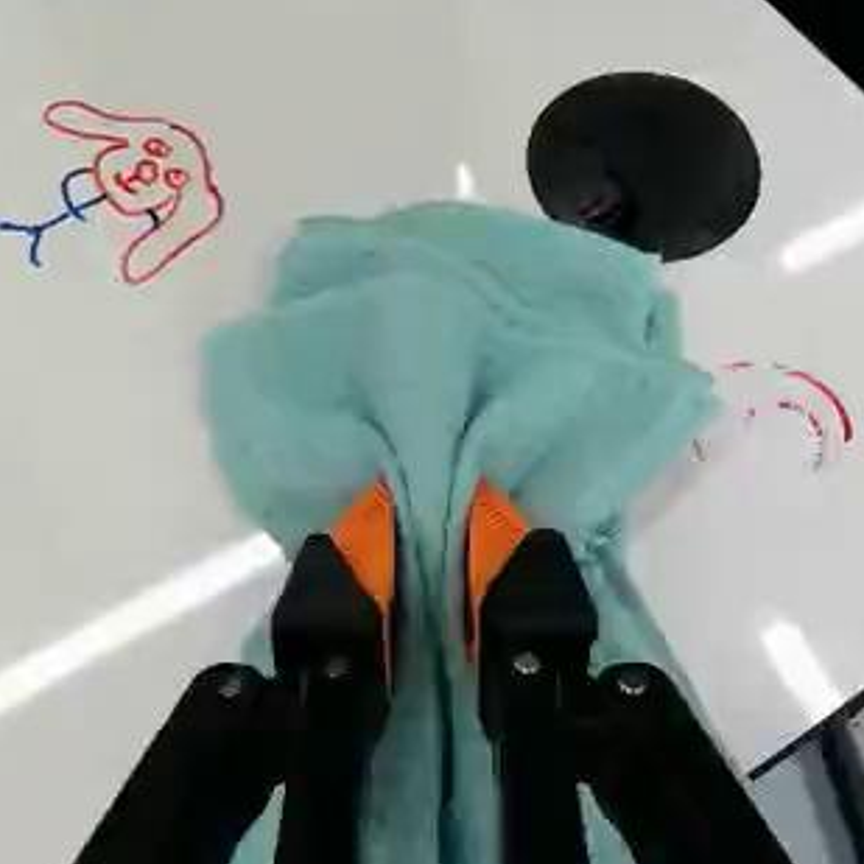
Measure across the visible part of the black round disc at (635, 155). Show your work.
True size ≈ 8.9 cm
Opposite edges: (538, 119), (755, 200)
Apparent size = √((755 - 538)² + (200 - 119)²) = 232 px
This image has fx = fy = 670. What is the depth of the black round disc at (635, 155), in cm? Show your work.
Depth = focal length × true size / apparent size = 670 × 8.9 / 232 = 25.7 cm
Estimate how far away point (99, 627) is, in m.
0.207
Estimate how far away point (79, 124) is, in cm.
27.7
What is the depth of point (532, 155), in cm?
26.2
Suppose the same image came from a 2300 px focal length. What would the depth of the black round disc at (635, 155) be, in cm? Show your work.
Depth = focal length × true size / apparent size = 2300 × 8.9 / 232 = 88.2 cm
